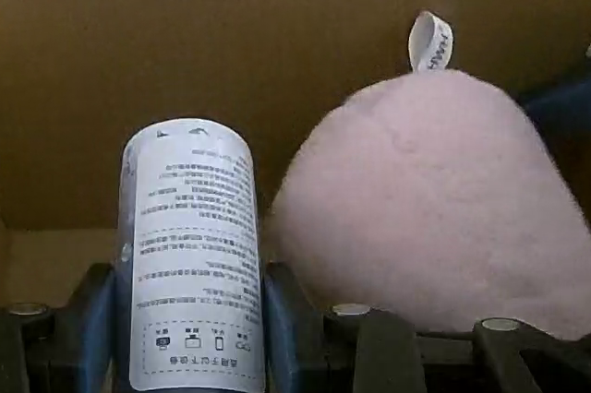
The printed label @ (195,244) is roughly 26 mm across.
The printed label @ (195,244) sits 137 mm from the camera.
